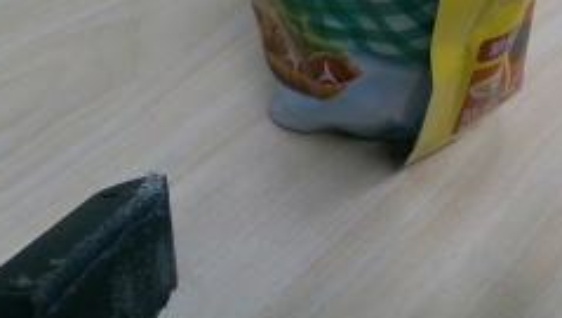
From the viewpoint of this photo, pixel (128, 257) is 81mm away.
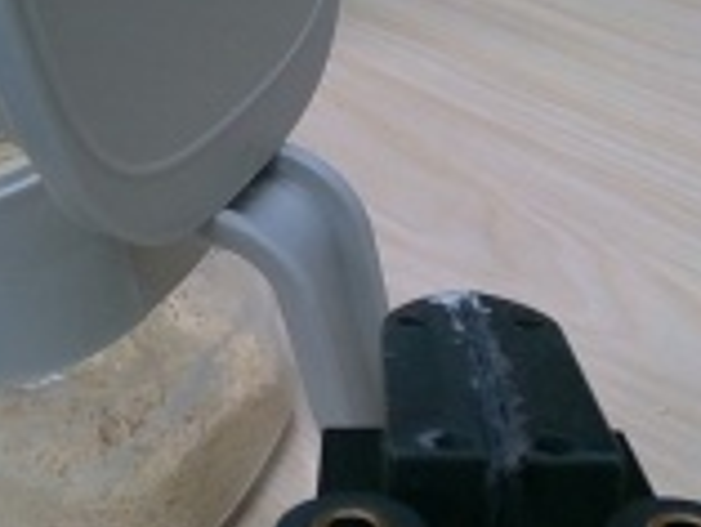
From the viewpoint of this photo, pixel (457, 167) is 313mm away.
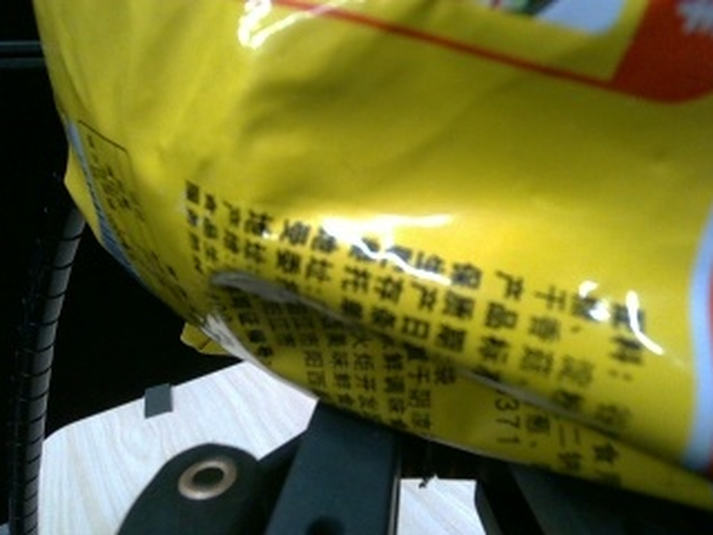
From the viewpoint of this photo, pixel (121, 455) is 329mm away.
